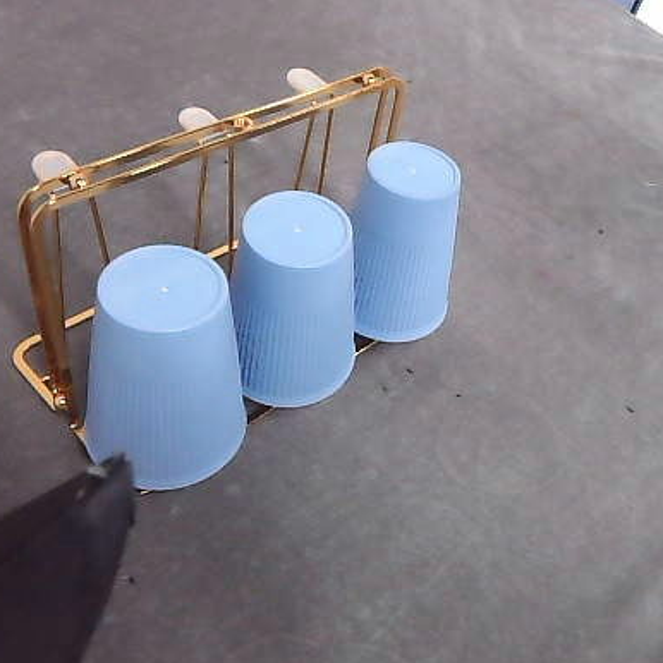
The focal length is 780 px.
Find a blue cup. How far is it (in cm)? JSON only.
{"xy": [165, 402], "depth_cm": 36.8}
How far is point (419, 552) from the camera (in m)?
0.462
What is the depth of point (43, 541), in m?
0.098
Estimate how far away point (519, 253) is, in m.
0.656
